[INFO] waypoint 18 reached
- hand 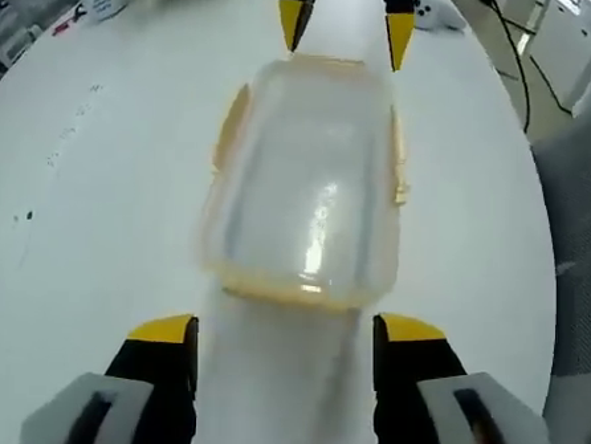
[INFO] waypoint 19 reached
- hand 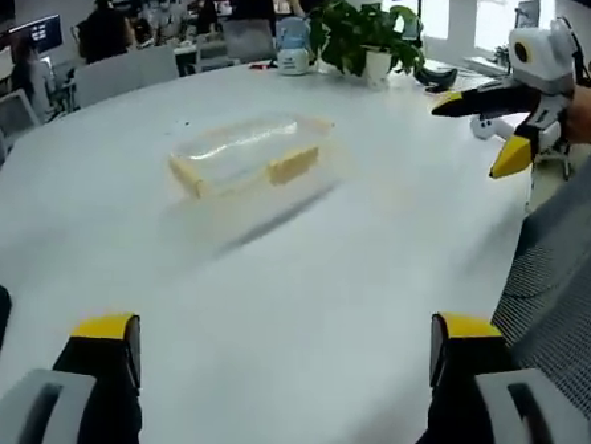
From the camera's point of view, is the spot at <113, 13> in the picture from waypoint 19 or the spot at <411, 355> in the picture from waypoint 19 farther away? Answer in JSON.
{"value": "spot at <113, 13> in the picture from waypoint 19"}

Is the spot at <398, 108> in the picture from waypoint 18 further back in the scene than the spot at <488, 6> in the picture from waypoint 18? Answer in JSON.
{"value": false}

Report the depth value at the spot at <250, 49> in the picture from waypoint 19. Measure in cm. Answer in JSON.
{"value_cm": 196.8}

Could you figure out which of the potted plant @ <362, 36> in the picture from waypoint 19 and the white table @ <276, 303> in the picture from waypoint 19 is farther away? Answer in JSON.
{"value": "potted plant"}

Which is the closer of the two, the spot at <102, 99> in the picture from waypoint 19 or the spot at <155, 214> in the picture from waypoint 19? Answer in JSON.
{"value": "spot at <155, 214> in the picture from waypoint 19"}

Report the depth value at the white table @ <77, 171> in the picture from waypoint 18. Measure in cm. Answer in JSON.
{"value_cm": 24.2}

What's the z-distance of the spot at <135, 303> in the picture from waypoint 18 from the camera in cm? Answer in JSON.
{"value_cm": 19.4}

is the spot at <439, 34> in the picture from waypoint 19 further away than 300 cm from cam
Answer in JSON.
{"value": true}

